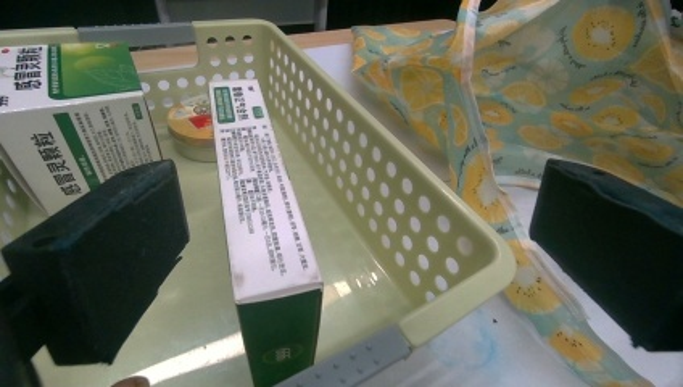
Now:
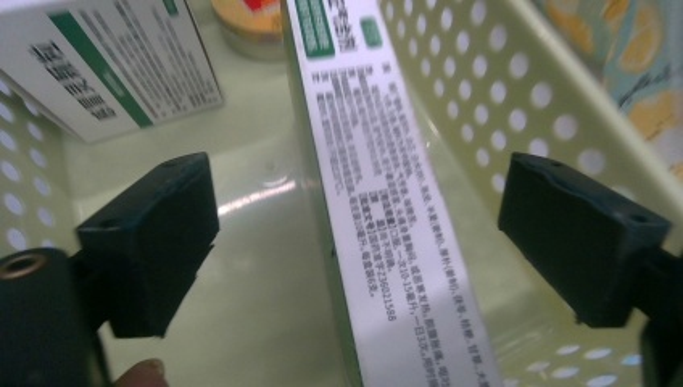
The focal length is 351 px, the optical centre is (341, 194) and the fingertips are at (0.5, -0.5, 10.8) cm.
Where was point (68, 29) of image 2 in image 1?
[63, 124]
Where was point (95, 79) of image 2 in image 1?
[72, 161]
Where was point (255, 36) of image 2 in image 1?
[198, 142]
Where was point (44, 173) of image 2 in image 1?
[9, 230]
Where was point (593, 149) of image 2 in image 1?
[390, 162]
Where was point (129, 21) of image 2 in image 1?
[107, 121]
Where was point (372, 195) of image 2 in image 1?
[247, 179]
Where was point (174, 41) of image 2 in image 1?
[137, 137]
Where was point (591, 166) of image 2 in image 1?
[392, 171]
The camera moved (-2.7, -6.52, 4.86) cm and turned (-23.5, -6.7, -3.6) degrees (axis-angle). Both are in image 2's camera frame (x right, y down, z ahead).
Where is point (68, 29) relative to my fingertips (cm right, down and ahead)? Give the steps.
Same point in image 1: (63, 124)
Lens distortion: small
Corrected for the turn = (63, 124) rotated by (23.5, 6.7, 3.6) degrees = (90, -54)
Shift in y = -54 - 29 = -83 px
Pixels from centre = -54 - 194 = -248 px
Depth = (focal length * move down - pixels from centre * move ahead) / shift = (351 * (-6.52) - (-248) * 4.86) / (-83) = (-2288.52 - (-1205.28)) / (-83) = -1083.24 / (-83) = 13.1 cm
Right of the camera = (x - centre x) * depth / focal length = (68 - 341) * 13.1 / 351 = -10.2 cm
Down from the camera = (y - centre y) * depth / focal length = (29 - 194) * 13.1 / 351 = -6.2 cm
From the fingertips = (right, down, depth) - fingertips = (-10.2, -6.2, 13.1) - (0.5, -0.5, 10.8) = (-10.7, -5.7, 2.3) cm
Is that point where the fingertips would close? no
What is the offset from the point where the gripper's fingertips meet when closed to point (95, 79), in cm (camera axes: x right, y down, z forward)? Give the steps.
Same point in image 1: (72, 161)
Lens distortion: small
Corrected for the turn = (72, 161) rotated by (23.5, 6.7, 3.6) degrees = (108, -7)
Shift in y = -7 - 79 = -86 px
Pixels from centre = -7 - 194 = -201 px
Depth = (focal length * move down - pixels from centre * move ahead) / shift = (351 * (-6.52) - (-201) * 4.86) / (-86) = (-2288.52 - (-976.86)) / (-86) = -1311.66 / (-86) = 15.3 cm
Right of the camera = (x - centre x) * depth / focal length = (95 - 341) * 15.3 / 351 = -10.7 cm
Down from the camera = (y - centre y) * depth / focal length = (79 - 194) * 15.3 / 351 = -5.0 cm
From the fingertips = (right, down, depth) - fingertips = (-10.7, -5.0, 15.3) - (0.5, -0.5, 10.8) = (-11.2, -4.5, 4.5) cm
Is that point where the fingertips would close? no
